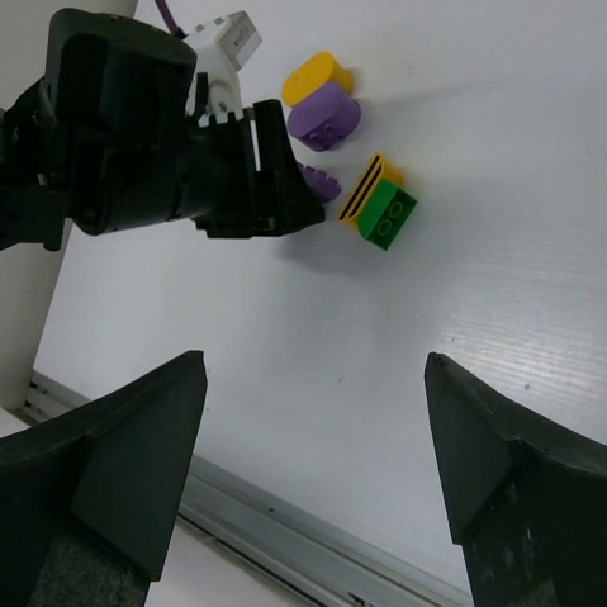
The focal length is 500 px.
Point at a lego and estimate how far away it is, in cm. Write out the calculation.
Location: (319, 71)
Endpoints: (284, 84), (346, 70)
Apparent size = sqrt((346 - 284)^2 + (84 - 70)^2) = 64 px
Physical size ≈ 6.2 cm
Depth = focal length * physical size / apparent size = 500 * 6.2 / 64 = 48.4 cm
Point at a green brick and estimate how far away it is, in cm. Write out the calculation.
Location: (388, 208)
Endpoints: (368, 240), (400, 189)
Apparent size = sqrt((400 - 368)^2 + (240 - 189)^2) = 60 px
Physical size ≈ 4.6 cm
Depth = focal length * physical size / apparent size = 500 * 4.6 / 60 = 38.3 cm
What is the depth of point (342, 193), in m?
0.443
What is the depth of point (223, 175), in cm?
34.4
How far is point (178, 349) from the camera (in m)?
0.537
